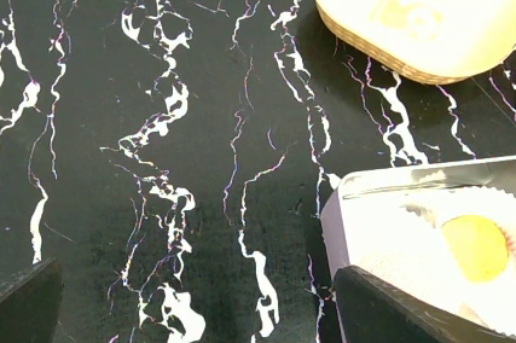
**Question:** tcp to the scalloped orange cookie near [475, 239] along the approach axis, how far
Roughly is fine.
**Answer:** 0.09 m

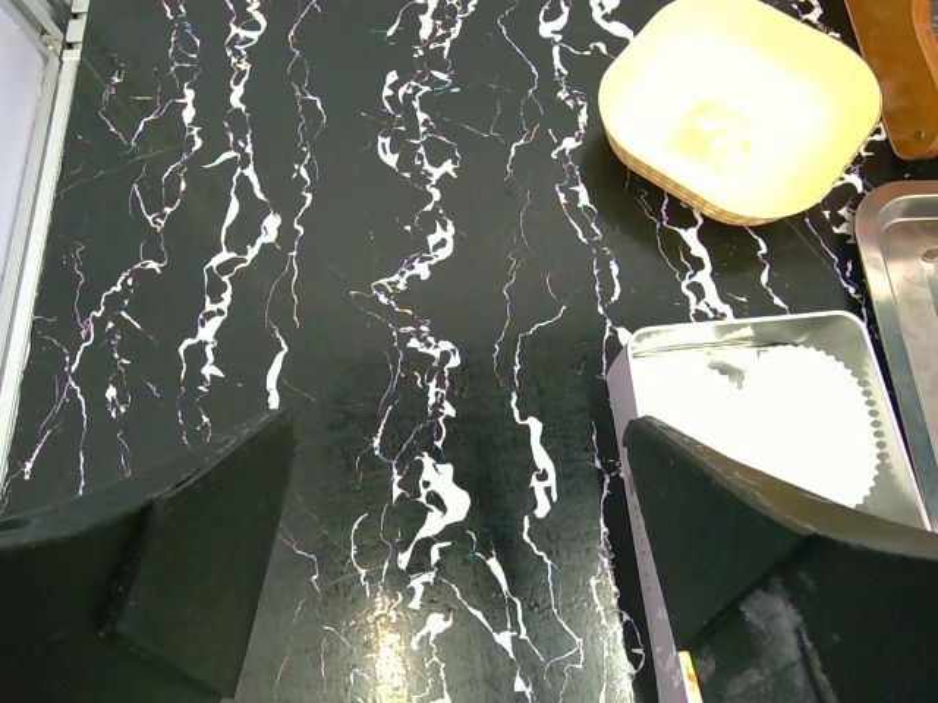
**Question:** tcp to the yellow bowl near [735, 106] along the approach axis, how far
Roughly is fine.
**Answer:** 0.28 m

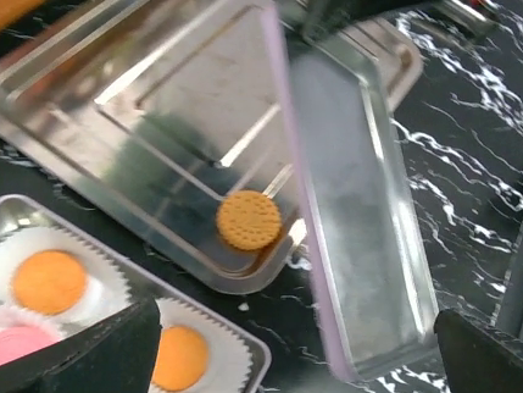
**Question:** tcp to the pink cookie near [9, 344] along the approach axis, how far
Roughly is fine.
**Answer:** 0.06 m

